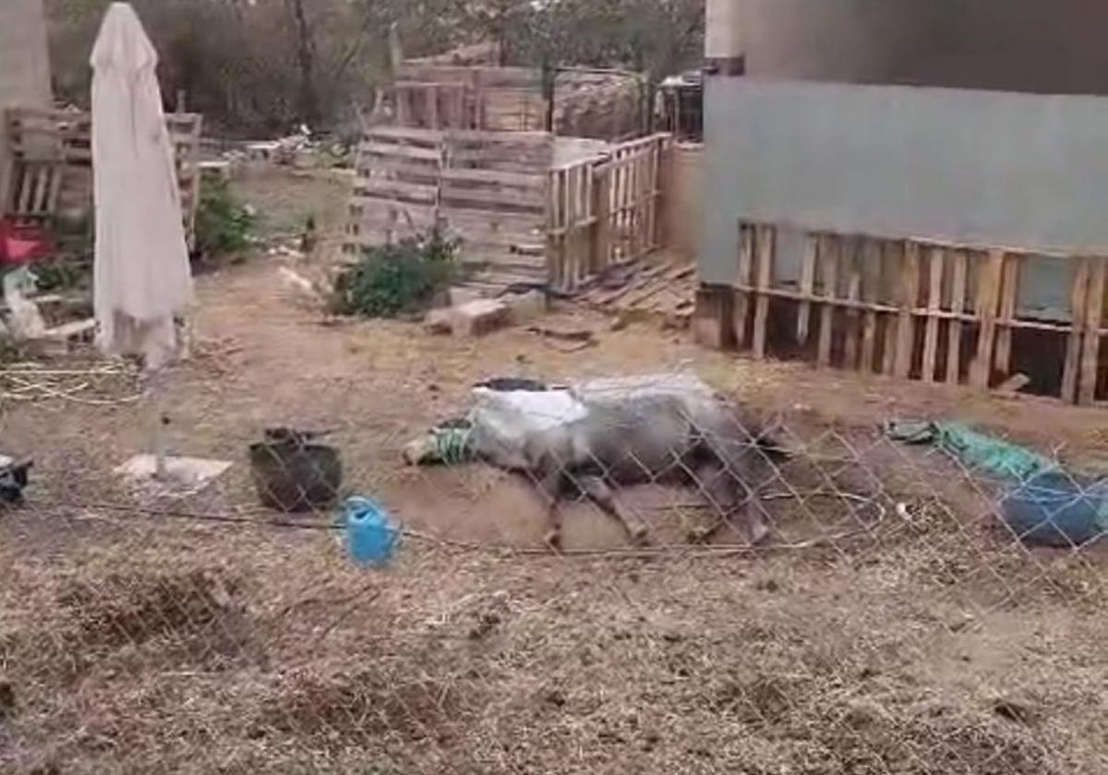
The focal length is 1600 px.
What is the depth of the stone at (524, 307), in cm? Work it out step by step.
Edges: (508, 308), (547, 300)
Actual size ≈ 30.3 cm
Apparent size = √((547 − 508)² + (308 − 300)²) = 40 px
Distance from the camera = focal length × actual size ÷ apparent size = 1600 × 30.3 ÷ 40 = 1212.0 cm
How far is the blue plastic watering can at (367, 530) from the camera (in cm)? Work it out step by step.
Edges: (369, 498), (369, 566)
Actual size ≈ 29.6 cm
Apparent size = 566 − 498 = 68 px
Distance from the camera = focal length × actual size ÷ apparent size = 1600 × 29.6 ÷ 68 = 696.5 cm
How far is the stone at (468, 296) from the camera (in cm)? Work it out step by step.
Edges: (448, 298), (483, 295)
Actual size ≈ 26.5 cm
Apparent size = √((483 − 448)² + (298 − 295)²) = 35 px
Distance from the camera = focal length × actual size ÷ apparent size = 1600 × 26.5 ÷ 35 = 1211.4 cm
